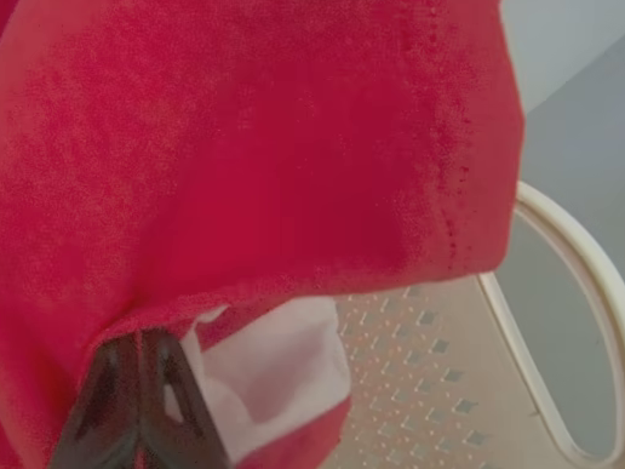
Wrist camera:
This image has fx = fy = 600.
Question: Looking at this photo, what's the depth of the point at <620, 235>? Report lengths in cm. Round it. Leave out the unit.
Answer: 50

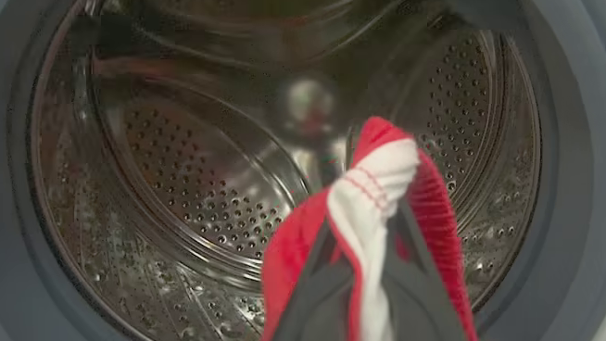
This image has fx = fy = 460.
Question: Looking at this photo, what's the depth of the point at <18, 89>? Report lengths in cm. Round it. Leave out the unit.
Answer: 23

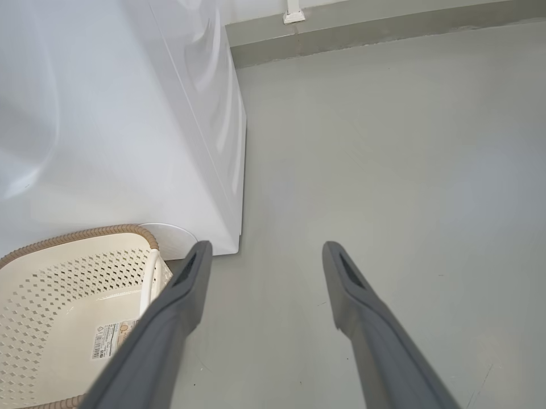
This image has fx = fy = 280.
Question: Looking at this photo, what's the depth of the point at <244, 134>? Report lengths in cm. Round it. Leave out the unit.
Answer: 66

